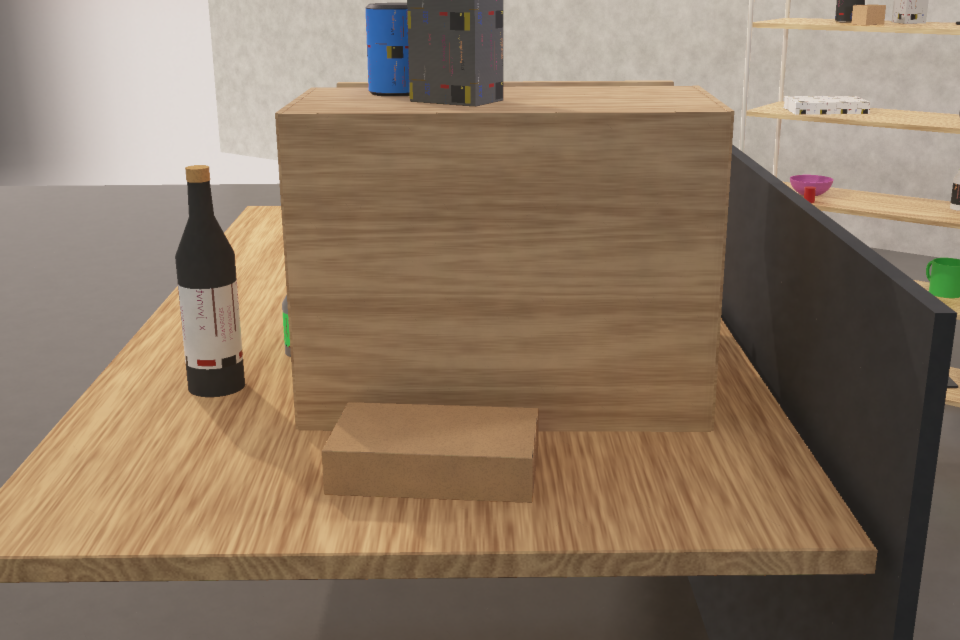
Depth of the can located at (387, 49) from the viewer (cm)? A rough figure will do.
approx. 136 centimetres
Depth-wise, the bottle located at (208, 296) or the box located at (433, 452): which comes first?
the box
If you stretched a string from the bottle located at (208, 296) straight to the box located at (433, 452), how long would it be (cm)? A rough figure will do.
approx. 42 centimetres
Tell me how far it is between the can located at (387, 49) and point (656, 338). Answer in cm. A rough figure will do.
approx. 48 centimetres
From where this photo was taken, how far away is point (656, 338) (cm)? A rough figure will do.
approx. 132 centimetres
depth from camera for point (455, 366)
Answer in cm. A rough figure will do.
approx. 133 centimetres
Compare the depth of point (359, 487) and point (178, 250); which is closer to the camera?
point (359, 487)
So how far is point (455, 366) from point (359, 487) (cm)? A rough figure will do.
approx. 21 centimetres
